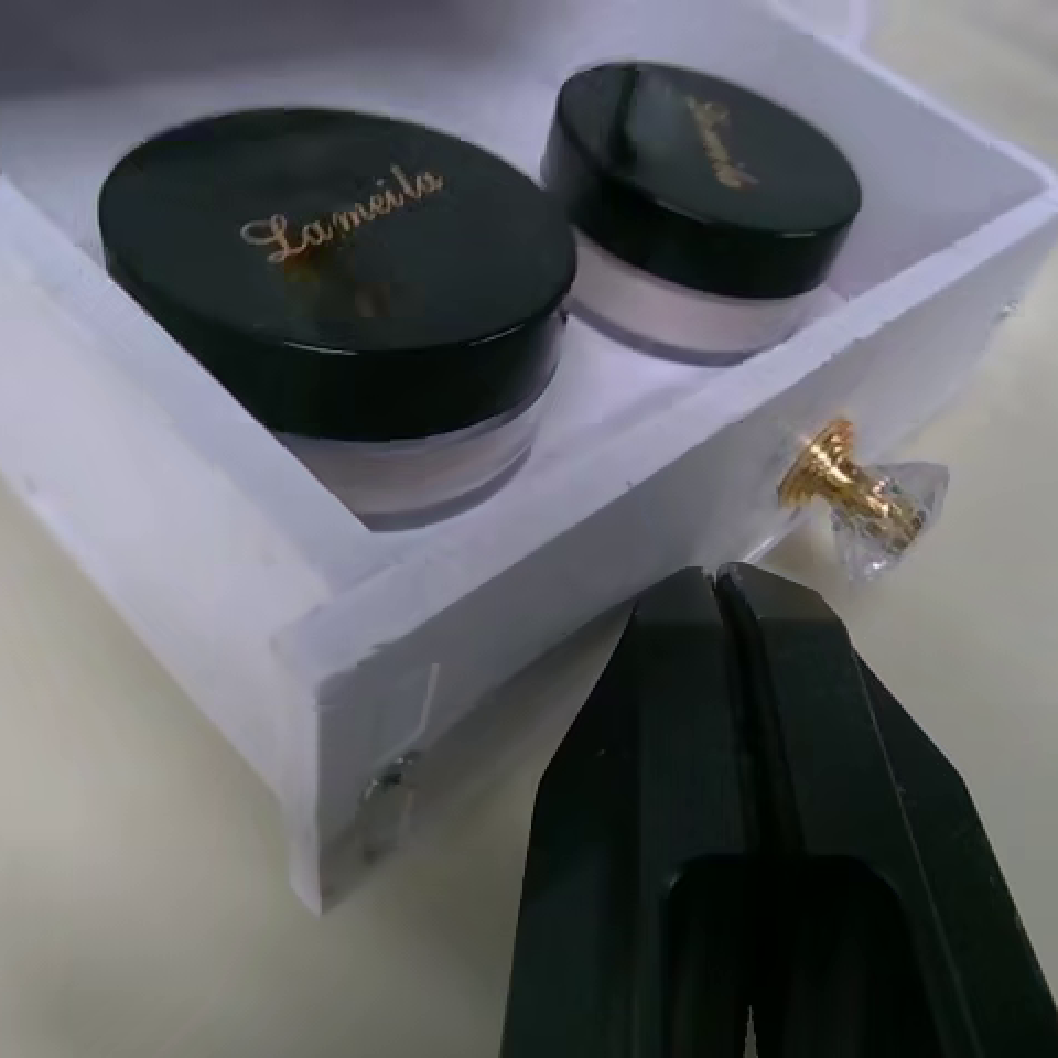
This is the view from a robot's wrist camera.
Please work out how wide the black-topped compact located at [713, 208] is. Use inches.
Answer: 1.9 in
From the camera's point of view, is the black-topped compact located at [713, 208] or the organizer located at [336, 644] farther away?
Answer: The black-topped compact
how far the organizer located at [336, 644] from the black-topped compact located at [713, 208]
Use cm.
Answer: 9.1 cm
